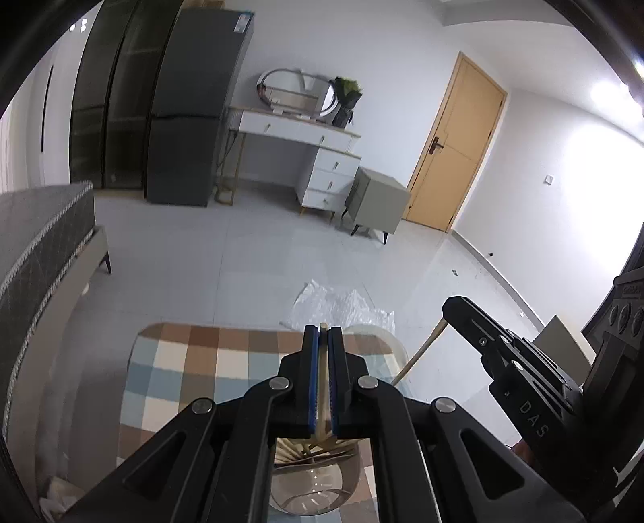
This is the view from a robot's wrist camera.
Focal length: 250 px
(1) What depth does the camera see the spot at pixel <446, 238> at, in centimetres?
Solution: 276.1
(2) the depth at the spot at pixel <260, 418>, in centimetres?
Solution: 6.0
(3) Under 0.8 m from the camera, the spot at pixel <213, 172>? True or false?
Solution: False.
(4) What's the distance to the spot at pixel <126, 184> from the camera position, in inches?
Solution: 52.4
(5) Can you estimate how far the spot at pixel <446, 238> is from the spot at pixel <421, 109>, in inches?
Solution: 61.8
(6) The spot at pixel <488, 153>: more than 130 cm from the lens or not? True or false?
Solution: True.
